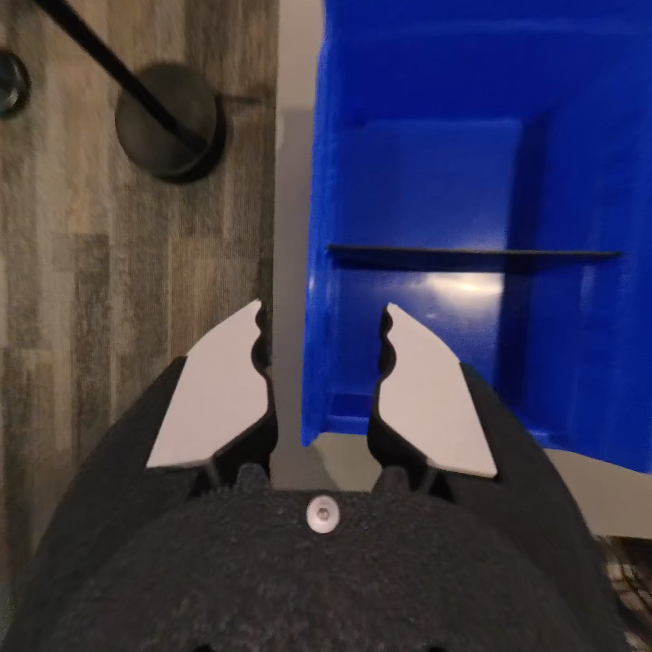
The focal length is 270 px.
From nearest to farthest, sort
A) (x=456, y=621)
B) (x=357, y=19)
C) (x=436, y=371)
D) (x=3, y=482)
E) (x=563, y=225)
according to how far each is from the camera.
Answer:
(x=456, y=621), (x=436, y=371), (x=357, y=19), (x=563, y=225), (x=3, y=482)

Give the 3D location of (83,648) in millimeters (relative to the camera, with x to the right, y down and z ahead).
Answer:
(-32, 42, 36)

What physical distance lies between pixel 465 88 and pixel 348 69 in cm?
9.4

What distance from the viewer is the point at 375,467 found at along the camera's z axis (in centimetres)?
28.1

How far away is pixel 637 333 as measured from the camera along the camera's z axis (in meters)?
0.17

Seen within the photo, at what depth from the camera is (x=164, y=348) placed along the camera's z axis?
3.573ft

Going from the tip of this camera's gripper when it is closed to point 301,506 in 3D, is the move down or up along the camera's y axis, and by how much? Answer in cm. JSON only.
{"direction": "down", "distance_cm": 4.3}

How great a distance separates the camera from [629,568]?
0.32 m

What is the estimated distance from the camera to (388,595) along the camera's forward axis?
0.04m

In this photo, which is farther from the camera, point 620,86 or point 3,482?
point 3,482

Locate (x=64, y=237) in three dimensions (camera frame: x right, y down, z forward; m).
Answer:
(-1.044, -0.355, 1.092)

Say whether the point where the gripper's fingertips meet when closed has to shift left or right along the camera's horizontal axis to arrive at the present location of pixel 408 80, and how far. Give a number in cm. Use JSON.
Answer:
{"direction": "right", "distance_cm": 6.4}

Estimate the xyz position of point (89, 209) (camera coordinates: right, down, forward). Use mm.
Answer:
(-932, -457, 1076)

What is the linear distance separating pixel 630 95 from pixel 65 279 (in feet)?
5.10

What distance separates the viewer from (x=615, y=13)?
0.516 ft

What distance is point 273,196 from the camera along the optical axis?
100.6cm

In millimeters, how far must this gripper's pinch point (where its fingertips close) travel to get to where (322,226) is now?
64

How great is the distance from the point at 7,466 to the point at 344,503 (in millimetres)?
1883

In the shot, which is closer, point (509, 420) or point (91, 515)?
point (91, 515)

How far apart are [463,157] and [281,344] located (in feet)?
0.81

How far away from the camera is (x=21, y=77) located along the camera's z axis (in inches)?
40.50

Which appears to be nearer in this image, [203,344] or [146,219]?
[203,344]

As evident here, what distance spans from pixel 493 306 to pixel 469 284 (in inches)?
1.21

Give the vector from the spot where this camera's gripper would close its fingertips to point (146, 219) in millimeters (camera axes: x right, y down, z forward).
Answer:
(-692, -402, 915)

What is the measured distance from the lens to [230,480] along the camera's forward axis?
0.219ft

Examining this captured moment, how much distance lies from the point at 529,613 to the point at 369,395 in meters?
0.24

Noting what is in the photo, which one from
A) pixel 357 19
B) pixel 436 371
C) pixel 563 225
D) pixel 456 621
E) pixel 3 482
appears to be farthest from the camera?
pixel 3 482
